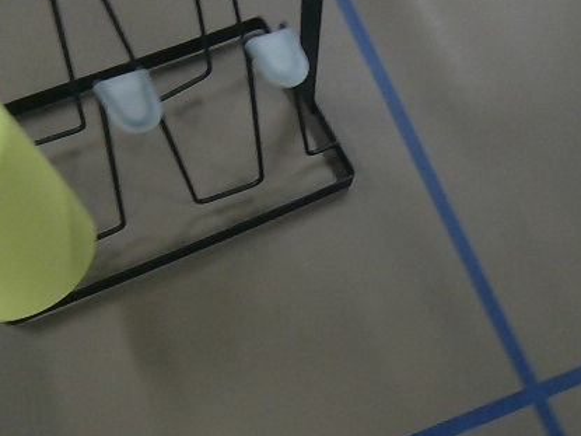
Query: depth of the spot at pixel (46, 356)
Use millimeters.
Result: 372 millimeters
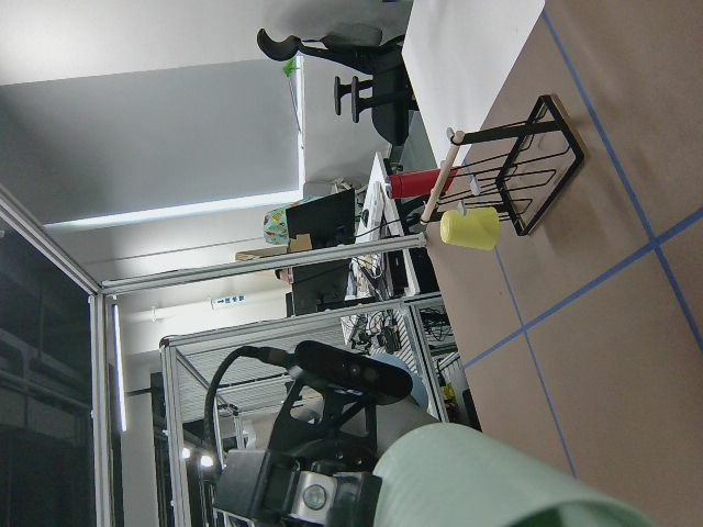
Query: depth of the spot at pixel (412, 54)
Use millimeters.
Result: 1634 millimeters
